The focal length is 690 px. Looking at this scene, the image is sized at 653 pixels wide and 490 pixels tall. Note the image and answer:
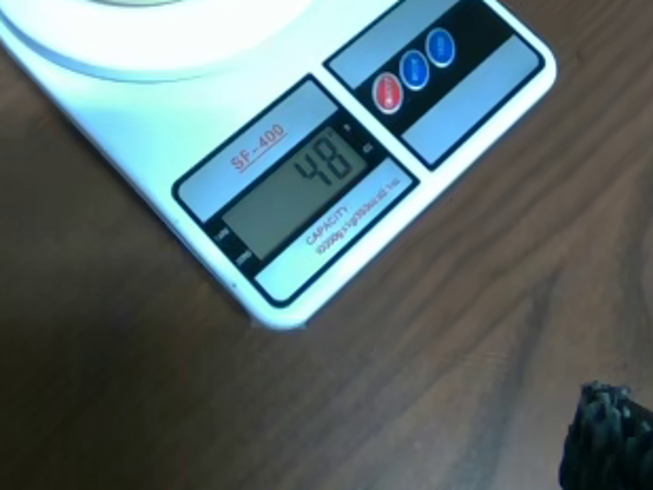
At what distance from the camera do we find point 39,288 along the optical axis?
229 millimetres

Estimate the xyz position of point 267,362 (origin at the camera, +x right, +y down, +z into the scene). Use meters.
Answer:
(-0.020, 0.038, 0.229)

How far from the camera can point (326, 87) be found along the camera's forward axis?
0.801ft

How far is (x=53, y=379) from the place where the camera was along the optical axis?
0.219m

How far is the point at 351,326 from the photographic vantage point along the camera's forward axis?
236 mm

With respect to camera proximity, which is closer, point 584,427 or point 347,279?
point 584,427

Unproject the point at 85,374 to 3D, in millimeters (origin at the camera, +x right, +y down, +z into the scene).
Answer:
(-79, 43, 221)

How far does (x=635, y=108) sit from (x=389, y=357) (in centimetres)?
14.1

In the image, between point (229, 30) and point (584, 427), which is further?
point (229, 30)

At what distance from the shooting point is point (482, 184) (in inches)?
10.22

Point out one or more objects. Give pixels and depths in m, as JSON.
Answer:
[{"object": "display", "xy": [301, 174], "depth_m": 0.234}]

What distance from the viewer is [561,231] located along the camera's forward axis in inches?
10.09

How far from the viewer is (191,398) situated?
0.222m

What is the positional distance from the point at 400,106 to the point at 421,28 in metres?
0.034

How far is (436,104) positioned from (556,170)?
53mm

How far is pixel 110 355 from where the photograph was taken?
0.224 meters

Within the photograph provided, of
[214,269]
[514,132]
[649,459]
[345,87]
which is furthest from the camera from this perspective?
[514,132]

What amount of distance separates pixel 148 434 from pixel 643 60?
0.238m
